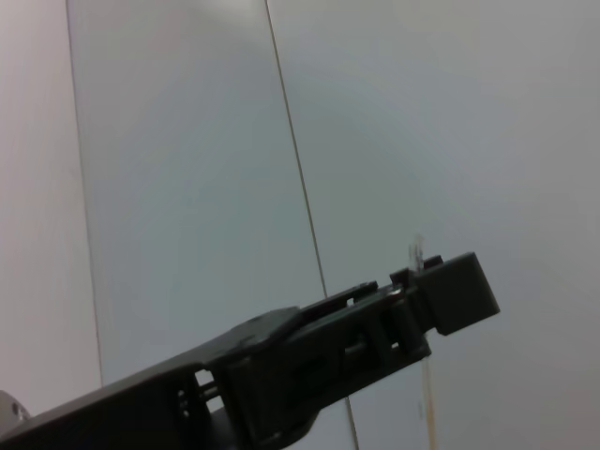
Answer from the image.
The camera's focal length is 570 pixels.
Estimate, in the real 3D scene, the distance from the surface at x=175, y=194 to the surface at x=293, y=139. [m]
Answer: 0.197m
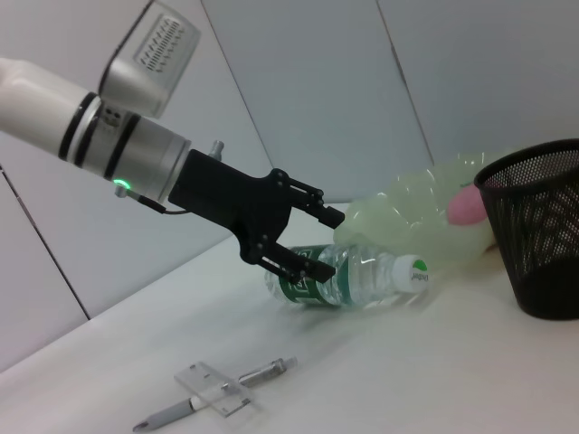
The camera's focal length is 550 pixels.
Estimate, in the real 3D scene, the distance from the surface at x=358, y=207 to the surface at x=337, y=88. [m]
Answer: 0.208m
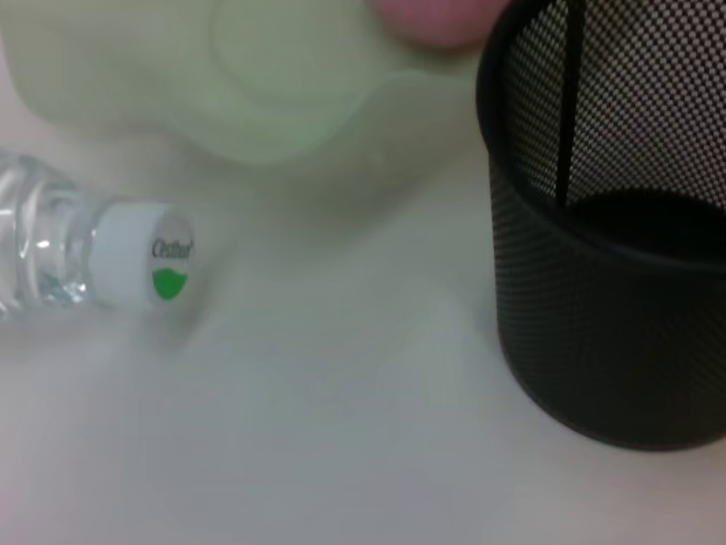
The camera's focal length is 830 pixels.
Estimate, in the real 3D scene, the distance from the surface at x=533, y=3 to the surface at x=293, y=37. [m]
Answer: 0.156m
